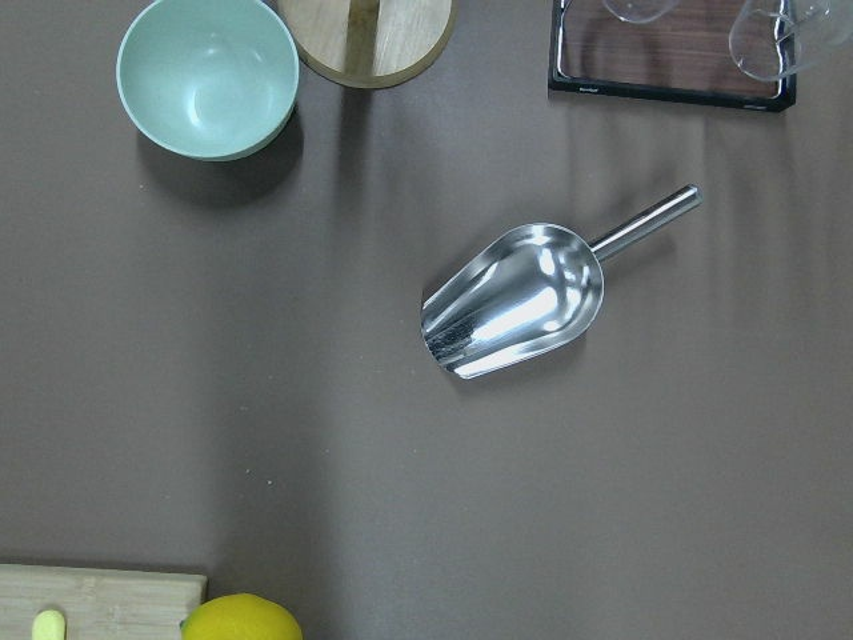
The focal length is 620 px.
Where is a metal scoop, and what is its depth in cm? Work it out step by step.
Position in the image: (528, 294)
Endpoints: (427, 342), (677, 217)
Apparent size = √((677 - 427)² + (342 - 217)²) = 280 px
Actual size ≈ 21.6 cm
Distance from the camera = focal length × actual size / apparent size = 620 × 21.6 / 280 = 47.8 cm
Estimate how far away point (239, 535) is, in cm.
48.2
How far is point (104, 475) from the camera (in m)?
0.481
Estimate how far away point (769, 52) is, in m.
0.500
